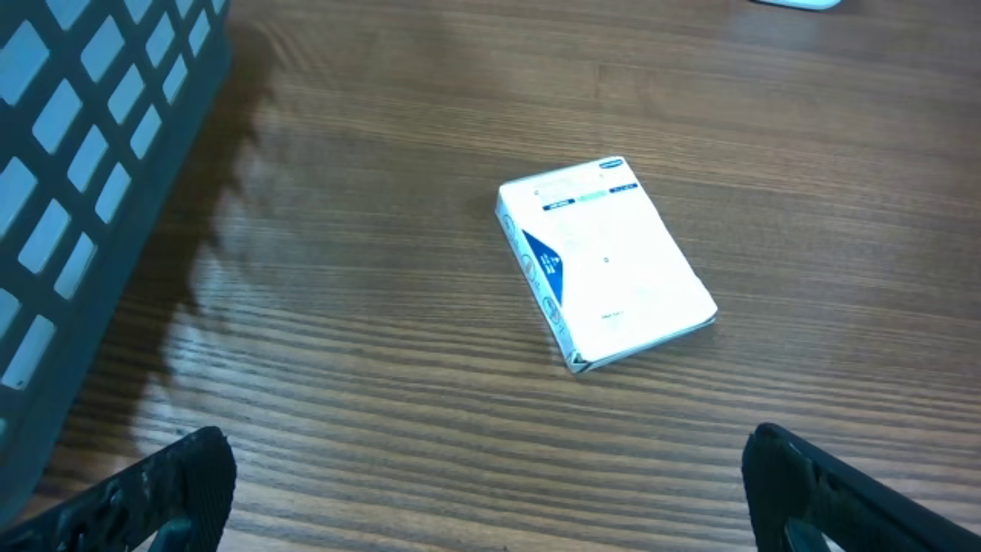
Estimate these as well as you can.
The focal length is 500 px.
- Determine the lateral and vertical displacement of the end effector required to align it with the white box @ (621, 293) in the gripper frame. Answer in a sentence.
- It's 6.5 centimeters right and 4.5 centimeters down.
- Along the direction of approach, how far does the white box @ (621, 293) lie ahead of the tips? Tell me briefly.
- 15.0 centimeters more.
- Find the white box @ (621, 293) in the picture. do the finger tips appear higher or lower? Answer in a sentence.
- In the picture, the finger tips appear lower than the white box @ (621, 293).
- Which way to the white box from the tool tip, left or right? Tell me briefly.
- From what I can see, right.
